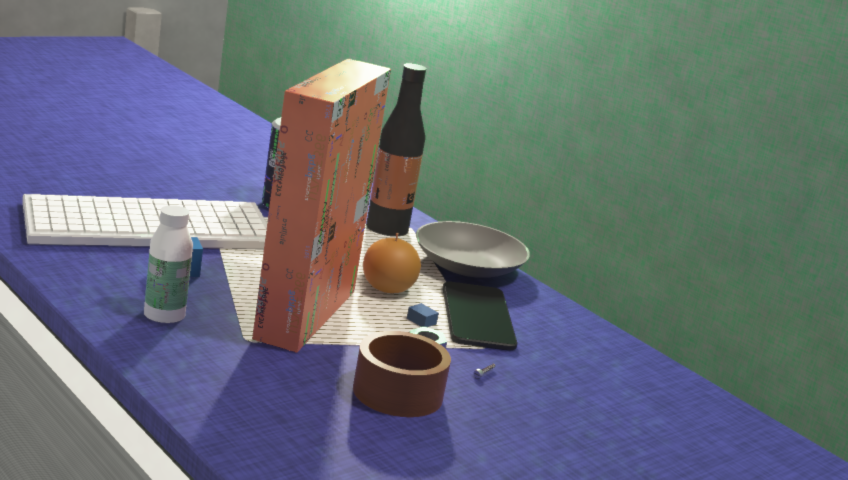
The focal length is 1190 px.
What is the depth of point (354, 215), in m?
1.35
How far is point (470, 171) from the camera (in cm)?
200.6
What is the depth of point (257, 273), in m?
1.44
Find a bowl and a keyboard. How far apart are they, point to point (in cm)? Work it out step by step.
Bowl: at (471, 248), depth ~ 161.7 cm
Keyboard: at (138, 221), depth ~ 148.0 cm
Offset in the image plane ~ 42.1 cm
Depth offset = 161.7 - 148.0 = 13.7 cm
Straight-line distance = sqrt(offset in the image plane**2 + depth offset**2) = sqrt(42.1**2 + 13.7**2) = 44.3 cm
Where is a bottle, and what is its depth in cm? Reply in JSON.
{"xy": [399, 159], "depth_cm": 158.6}
